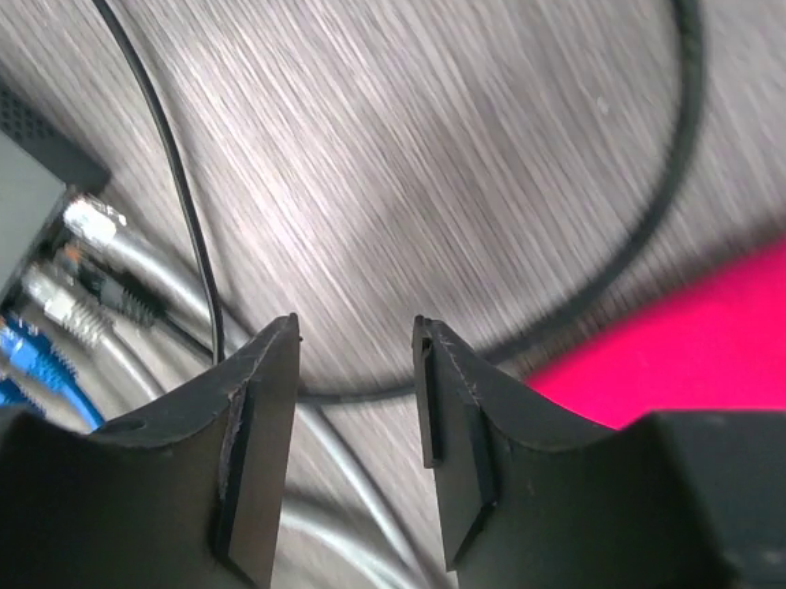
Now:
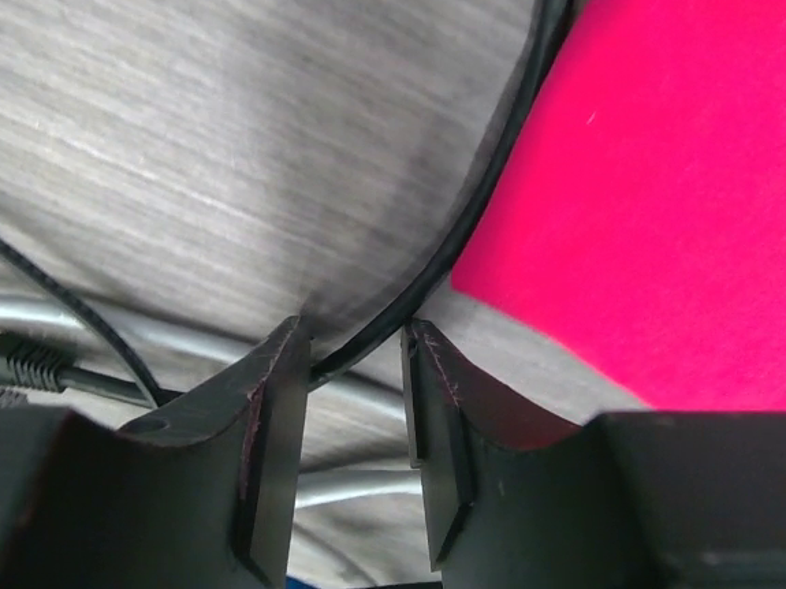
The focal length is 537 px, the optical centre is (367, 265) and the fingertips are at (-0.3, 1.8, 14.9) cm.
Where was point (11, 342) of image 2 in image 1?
[129, 279]
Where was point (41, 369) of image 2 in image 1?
[145, 306]
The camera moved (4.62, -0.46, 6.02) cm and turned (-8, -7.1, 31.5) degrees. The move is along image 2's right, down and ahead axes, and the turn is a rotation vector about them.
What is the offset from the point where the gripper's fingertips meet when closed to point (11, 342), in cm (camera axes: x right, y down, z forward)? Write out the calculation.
Same point in image 1: (129, 279)
Lens distortion: small
Without the rotation = (129, 279) rotated by (8, 7.1, -31.5) degrees = (224, 308)
Shift in x = 224 - 11 = 213 px
Pixels from centre = 224 - 367 = -143 px
Depth = (focal length · move right - pixels from centre · move ahead) / shift = (537 · 4.62 - (-143) · 6.02) / 213 = (2480.94 - (-860.86)) / 213 = 3341.8 / 213 = 15.7 cm
Right of the camera = (x - centre x) · depth / focal length = (11 - 367) · 15.7 / 537 = -10.4 cm
Down from the camera = (y - centre y) · depth / focal length = (342 - 265) · 15.7 / 537 = 2.3 cm
Offset = (right, down, depth) - fingertips = (-10.4, 2.3, 15.7) - (-0.3, 1.8, 14.9) = (-10.1, 0.5, 0.8) cm
Between the fingers? no
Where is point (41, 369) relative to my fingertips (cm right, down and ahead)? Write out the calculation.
Same point in image 1: (145, 306)
Lens distortion: small
Without the rotation = (145, 306) rotated by (8, 7.1, -31.5) degrees = (250, 321)
Shift in x = 250 - 41 = 209 px
Pixels from centre = 250 - 367 = -117 px
Depth = (focal length · move right - pixels from centre · move ahead) / shift = (537 · 4.62 - (-117) · 6.02) / 209 = (2480.94 - (-704.34)) / 209 = 3185.28 / 209 = 15.2 cm
Right of the camera = (x - centre x) · depth / focal length = (41 - 367) · 15.2 / 537 = -9.2 cm
Down from the camera = (y - centre y) · depth / focal length = (369 - 265) · 15.2 / 537 = 2.9 cm
Offset = (right, down, depth) - fingertips = (-9.2, 2.9, 15.2) - (-0.3, 1.8, 14.9) = (-8.9, 1.1, 0.3) cm
Between the fingers? no
